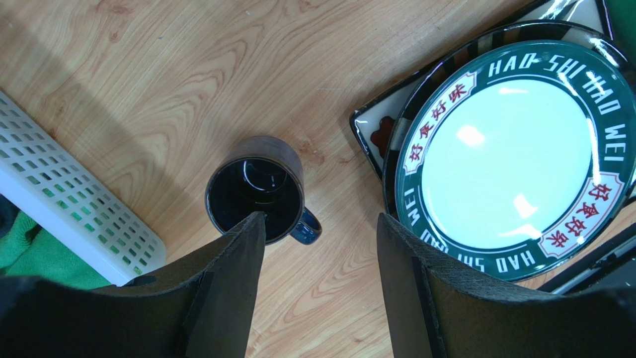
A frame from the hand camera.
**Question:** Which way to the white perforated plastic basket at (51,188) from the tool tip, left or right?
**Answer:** Left.

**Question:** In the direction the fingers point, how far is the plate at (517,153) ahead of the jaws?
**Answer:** 4.4 in.

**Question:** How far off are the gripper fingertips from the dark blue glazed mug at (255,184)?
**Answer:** 5.2 in.

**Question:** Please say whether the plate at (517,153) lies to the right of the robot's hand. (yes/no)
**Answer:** Yes.

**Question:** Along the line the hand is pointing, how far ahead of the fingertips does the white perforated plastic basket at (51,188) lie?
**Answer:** 1.8 in.

